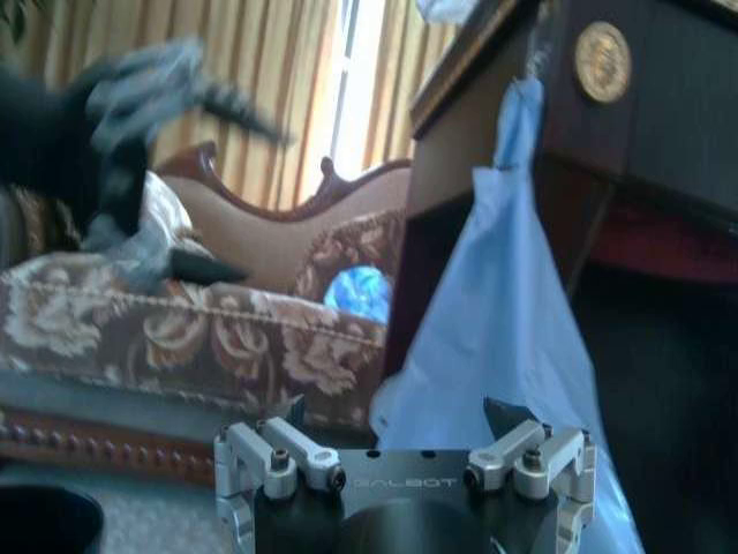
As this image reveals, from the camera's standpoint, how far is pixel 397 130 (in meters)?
2.557

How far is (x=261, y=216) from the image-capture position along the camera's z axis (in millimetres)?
1838

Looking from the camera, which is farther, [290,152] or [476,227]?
[290,152]

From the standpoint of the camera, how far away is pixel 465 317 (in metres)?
0.299

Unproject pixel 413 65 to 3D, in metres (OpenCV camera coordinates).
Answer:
(0.280, -1.134, 2.578)

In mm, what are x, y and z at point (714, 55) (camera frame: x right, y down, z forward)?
(275, -138, 300)

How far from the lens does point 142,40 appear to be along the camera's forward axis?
2234 millimetres

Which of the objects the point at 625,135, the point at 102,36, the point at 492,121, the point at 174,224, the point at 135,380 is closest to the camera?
the point at 625,135

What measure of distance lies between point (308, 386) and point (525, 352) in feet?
2.441

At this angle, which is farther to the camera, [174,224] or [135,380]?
[174,224]

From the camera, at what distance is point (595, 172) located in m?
0.285

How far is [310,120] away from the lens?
240.5cm

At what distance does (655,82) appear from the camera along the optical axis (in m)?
0.290

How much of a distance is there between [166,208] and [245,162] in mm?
1142

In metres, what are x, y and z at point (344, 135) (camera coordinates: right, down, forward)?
(-0.190, -0.740, 2.485)

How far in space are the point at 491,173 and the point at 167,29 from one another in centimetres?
261.0

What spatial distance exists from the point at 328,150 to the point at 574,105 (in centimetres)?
227.0

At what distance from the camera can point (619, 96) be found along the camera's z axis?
0.284m

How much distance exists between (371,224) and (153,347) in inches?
39.79

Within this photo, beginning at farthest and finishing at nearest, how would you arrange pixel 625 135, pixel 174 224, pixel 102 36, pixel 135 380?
pixel 102 36, pixel 174 224, pixel 135 380, pixel 625 135

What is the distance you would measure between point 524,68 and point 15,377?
1161 millimetres

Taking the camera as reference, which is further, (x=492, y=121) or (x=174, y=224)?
(x=174, y=224)

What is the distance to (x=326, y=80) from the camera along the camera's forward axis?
2416mm
